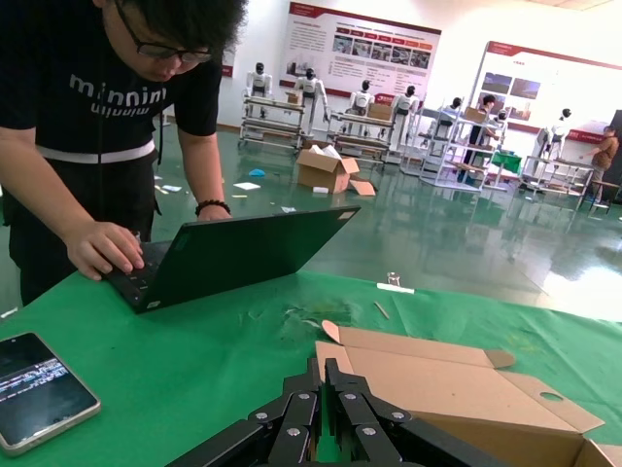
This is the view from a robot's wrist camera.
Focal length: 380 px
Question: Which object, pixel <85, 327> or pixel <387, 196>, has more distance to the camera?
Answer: pixel <387, 196>

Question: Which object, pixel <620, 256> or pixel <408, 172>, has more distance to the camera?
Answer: pixel <408, 172>

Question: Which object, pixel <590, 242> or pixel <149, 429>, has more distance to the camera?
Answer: pixel <590, 242>

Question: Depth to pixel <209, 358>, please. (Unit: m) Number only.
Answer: 0.49

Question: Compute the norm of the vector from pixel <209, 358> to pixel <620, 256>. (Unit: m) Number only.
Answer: 4.81

